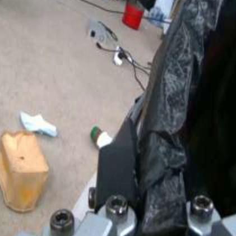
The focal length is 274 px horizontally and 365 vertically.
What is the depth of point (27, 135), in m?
0.751
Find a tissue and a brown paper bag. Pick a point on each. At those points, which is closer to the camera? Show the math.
Tissue: at (38, 123), depth ≈ 90.1 cm
Brown paper bag: at (20, 169), depth ≈ 64.9 cm
Compare the depths: 64.9 < 90.1
Closer: brown paper bag
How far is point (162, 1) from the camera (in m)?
3.698
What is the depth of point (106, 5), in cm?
309.9
